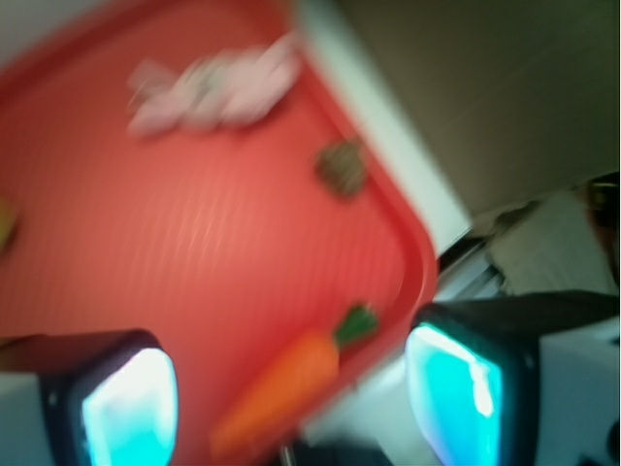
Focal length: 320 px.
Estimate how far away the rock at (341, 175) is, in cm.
22.3
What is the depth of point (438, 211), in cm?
24.2
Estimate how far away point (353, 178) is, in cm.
22.0
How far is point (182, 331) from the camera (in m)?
0.204
